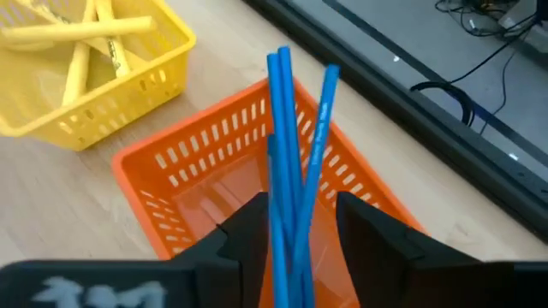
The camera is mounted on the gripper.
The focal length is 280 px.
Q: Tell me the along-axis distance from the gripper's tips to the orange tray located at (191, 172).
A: 7.0 cm
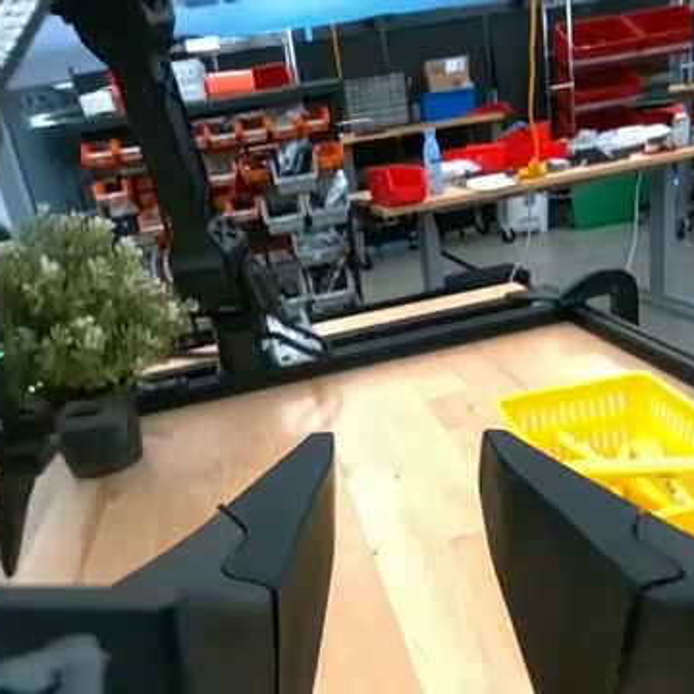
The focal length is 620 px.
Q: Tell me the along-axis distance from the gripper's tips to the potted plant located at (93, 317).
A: 34.9 cm
